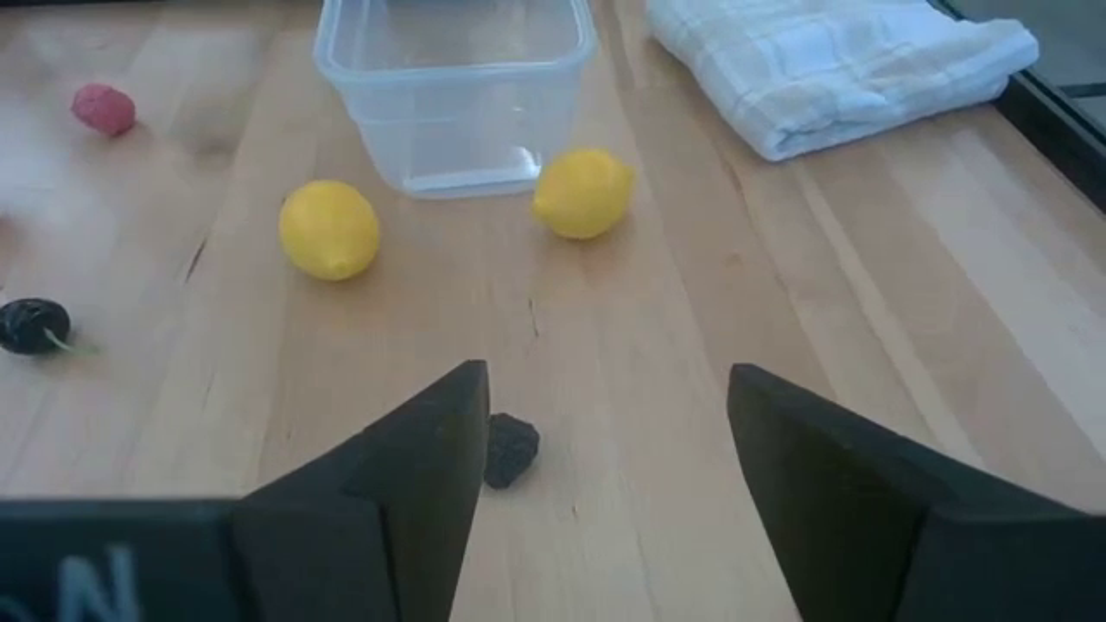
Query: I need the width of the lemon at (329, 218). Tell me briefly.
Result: 4.3 centimetres wide.
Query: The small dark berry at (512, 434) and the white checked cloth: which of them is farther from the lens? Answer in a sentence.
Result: The white checked cloth is the more distant one.
